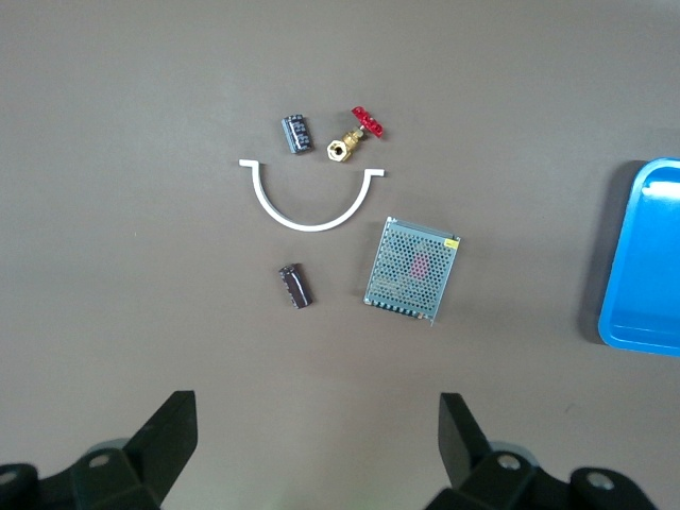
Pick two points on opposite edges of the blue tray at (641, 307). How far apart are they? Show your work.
True span ≈ 24.8 cm
Edges: (639, 170), (639, 350)
Span in the image = 350 − 170 = 180 px
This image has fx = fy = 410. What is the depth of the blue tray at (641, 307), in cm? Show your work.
Distance = focal length × true span ÷ span in the image = 410 × 24.8 ÷ 180 = 56.5 cm
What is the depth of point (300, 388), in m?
0.64
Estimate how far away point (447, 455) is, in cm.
13.7
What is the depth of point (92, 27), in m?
0.56
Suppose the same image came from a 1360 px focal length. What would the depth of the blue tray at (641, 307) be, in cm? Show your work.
Distance = focal length × true span ÷ span in the image = 1360 × 24.8 ÷ 180 = 187.4 cm
